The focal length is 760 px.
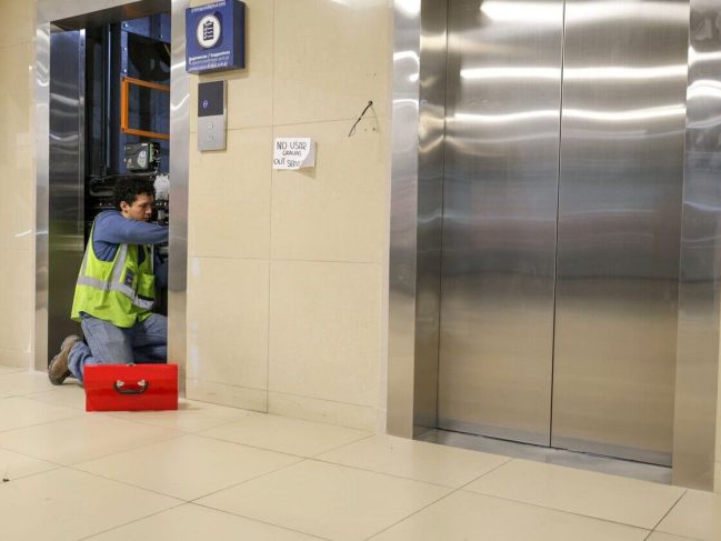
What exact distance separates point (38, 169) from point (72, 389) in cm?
160

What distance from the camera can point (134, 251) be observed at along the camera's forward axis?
4884 millimetres

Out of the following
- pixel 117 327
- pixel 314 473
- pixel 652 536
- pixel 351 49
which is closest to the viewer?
pixel 652 536

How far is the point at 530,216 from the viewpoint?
3583mm

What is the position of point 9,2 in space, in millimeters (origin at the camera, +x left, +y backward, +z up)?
(2513, -5446, 1917)

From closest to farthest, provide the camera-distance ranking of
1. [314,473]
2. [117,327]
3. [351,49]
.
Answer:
[314,473]
[351,49]
[117,327]

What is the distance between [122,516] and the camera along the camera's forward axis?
102 inches

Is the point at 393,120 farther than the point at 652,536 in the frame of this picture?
Yes

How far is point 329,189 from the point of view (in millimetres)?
3878

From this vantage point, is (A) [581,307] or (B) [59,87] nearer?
(A) [581,307]

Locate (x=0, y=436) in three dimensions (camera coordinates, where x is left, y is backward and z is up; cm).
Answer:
(170, -358, -78)

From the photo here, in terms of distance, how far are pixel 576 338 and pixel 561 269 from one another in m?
0.32

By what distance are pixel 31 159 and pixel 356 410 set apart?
10.2ft

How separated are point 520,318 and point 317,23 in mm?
1818

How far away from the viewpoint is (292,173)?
4.01 metres

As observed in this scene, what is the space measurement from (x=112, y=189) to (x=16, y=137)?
2.59ft

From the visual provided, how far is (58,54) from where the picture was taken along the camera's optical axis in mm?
5248

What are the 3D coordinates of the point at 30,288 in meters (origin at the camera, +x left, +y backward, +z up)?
(2.31, -5.33, -0.12)

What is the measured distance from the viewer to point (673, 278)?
323cm

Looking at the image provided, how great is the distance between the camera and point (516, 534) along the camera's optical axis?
247 centimetres

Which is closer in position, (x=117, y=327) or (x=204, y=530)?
(x=204, y=530)

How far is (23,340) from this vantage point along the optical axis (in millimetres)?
5389

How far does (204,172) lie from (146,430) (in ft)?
4.89
